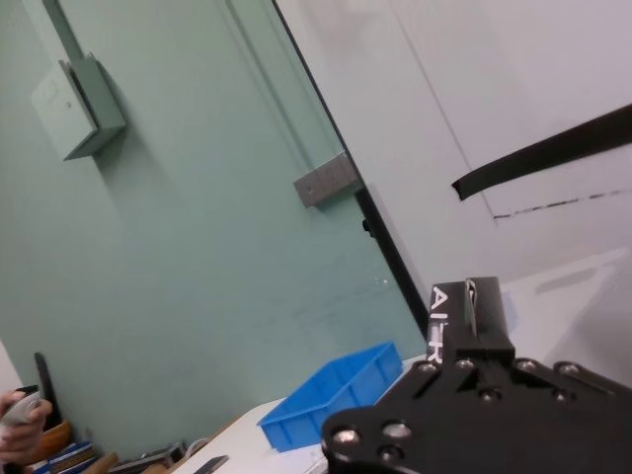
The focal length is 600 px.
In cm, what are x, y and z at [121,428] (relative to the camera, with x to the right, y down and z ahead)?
(-87.1, 78.7, 259.1)

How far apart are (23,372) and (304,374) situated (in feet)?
5.718

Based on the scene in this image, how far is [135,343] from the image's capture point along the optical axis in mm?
2356

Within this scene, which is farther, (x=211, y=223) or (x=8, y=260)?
(x=8, y=260)

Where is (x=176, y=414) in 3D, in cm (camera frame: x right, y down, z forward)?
(-58.0, 66.2, 235.1)

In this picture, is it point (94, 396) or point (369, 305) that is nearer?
point (369, 305)

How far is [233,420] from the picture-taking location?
2172mm

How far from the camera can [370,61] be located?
1.085 metres

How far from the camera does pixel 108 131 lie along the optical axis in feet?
6.473

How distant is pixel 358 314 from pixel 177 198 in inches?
28.94

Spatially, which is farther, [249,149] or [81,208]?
[81,208]

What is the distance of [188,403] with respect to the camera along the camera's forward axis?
229.2cm

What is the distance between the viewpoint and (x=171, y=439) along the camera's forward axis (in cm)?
241.8

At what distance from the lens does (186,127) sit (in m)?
1.874

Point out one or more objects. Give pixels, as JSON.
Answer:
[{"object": "blue bin", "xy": [336, 395]}]

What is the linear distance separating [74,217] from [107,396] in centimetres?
79.5

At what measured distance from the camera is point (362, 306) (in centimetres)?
172.0

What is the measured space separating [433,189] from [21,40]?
180.1 cm
